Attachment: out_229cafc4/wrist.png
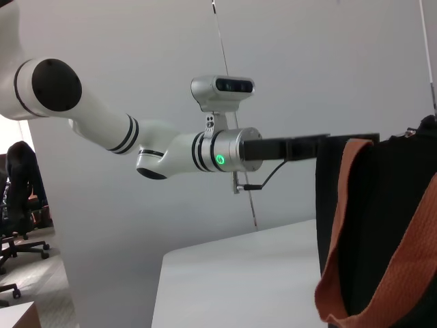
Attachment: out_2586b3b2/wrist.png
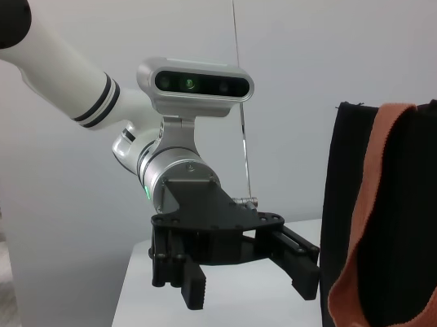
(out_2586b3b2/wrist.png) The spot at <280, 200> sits 84.8 centimetres from the camera.
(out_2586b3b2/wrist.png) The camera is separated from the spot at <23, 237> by 81.4 centimetres.
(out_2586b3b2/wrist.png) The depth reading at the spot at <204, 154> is 82.4 centimetres.
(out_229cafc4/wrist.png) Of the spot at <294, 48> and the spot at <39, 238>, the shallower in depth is the spot at <294, 48>.
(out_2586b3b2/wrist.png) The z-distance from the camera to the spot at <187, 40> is 79.5 centimetres.
